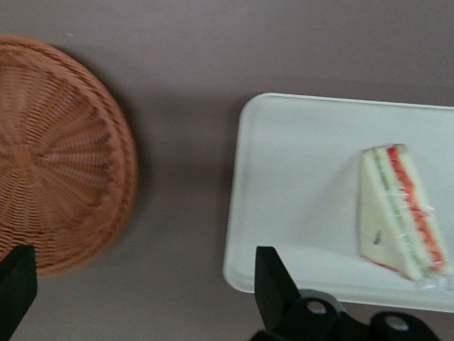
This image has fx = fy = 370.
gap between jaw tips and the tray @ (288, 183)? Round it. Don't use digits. Thirty-three centimetres.
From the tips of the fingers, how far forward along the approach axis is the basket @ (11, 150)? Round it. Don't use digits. Thirty centimetres.
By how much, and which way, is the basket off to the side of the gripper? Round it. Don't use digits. Left by nineteen centimetres.
